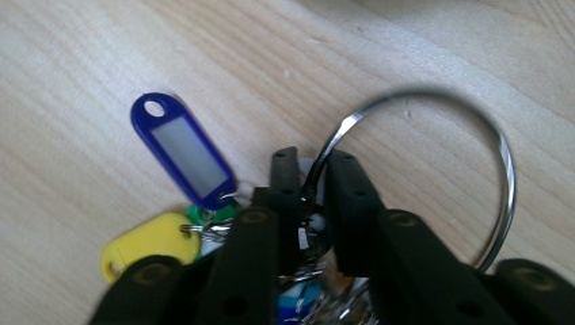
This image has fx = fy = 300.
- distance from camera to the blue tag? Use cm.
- ~10.4 cm
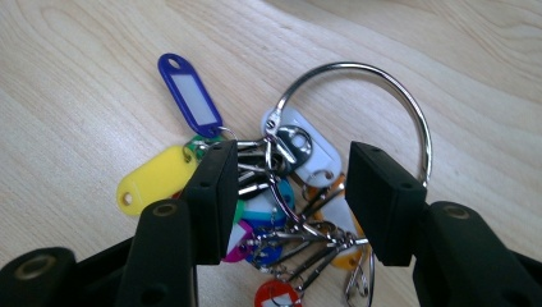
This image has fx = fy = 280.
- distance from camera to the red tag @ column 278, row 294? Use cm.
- ~13.5 cm
